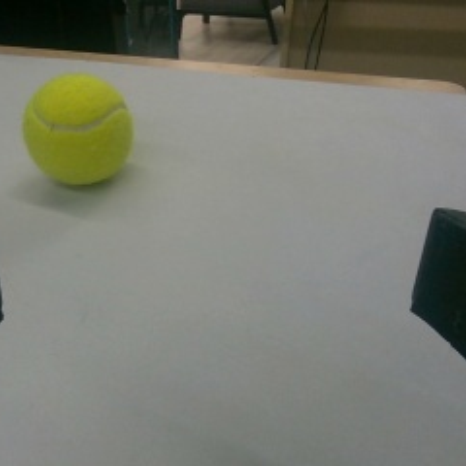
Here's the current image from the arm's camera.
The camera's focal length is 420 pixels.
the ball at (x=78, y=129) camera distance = 23 cm
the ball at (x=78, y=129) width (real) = 6 cm
